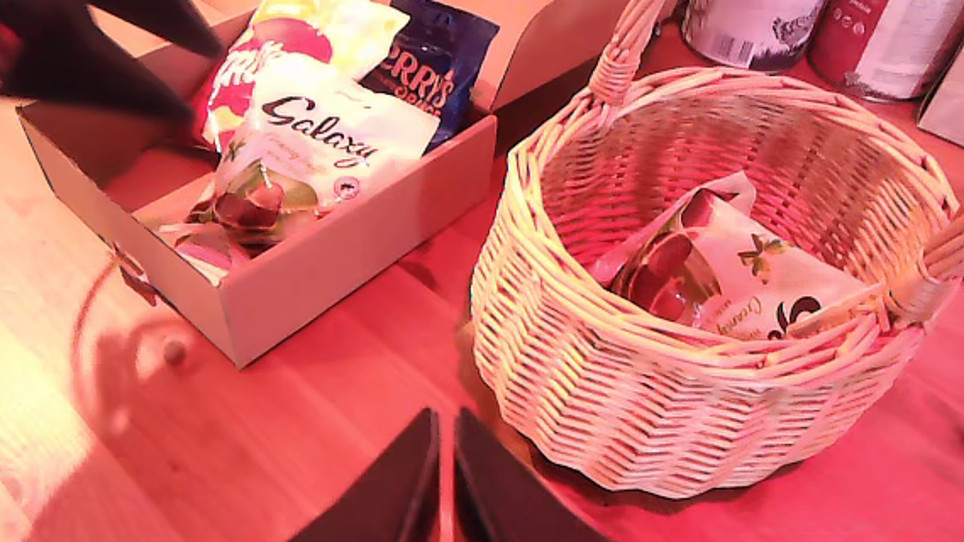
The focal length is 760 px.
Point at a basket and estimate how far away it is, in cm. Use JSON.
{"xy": [626, 388], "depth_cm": 29.4}
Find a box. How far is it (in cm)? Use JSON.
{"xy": [305, 287], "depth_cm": 39.5}
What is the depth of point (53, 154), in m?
0.44
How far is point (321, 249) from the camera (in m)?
0.39
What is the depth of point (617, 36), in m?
0.35
